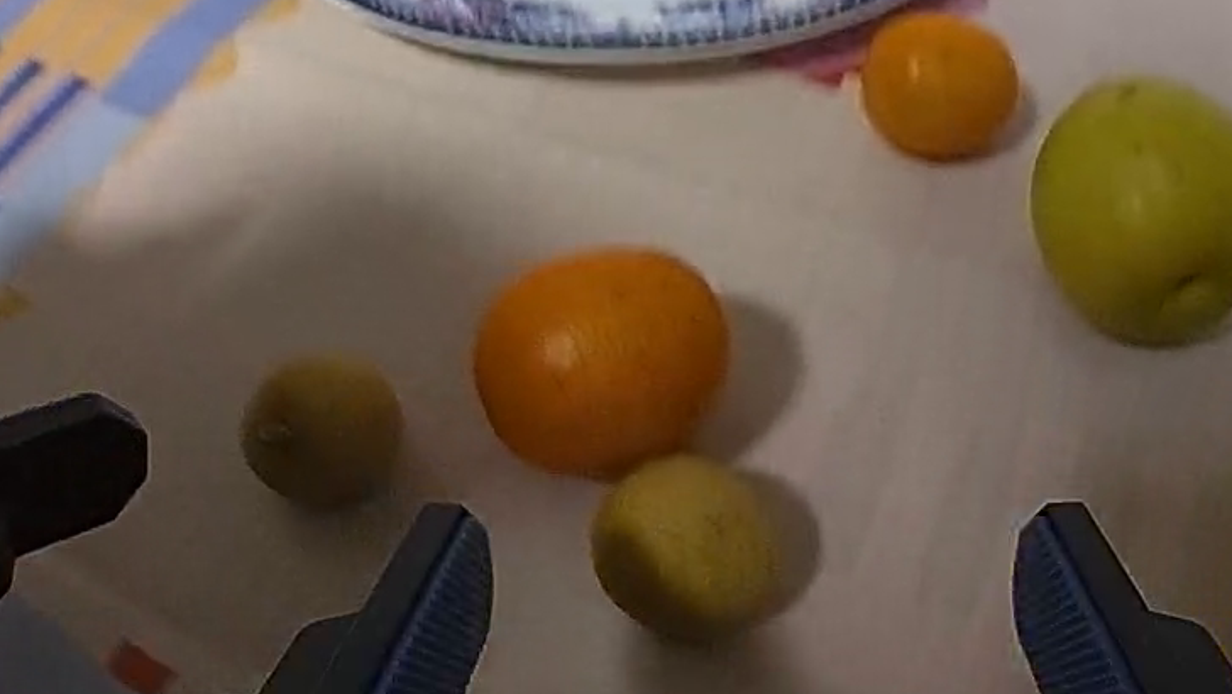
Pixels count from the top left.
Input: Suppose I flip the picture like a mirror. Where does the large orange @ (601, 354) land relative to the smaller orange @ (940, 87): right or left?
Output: right
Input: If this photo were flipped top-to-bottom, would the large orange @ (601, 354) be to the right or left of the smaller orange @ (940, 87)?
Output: left
